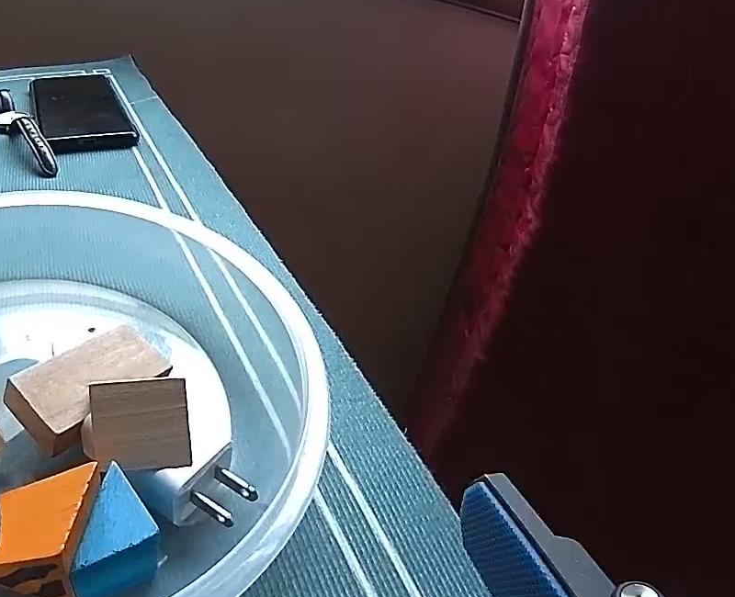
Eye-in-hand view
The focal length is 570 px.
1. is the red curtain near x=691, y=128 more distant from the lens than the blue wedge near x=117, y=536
Yes.
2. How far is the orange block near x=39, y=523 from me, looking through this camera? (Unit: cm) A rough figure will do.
12 centimetres.
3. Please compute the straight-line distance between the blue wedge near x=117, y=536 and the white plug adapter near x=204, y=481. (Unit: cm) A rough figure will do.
4 centimetres.
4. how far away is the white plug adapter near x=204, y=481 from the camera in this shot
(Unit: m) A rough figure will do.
0.16 metres.
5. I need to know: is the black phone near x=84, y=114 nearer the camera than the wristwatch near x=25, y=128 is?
No.
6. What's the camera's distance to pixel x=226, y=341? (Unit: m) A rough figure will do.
0.24 metres.
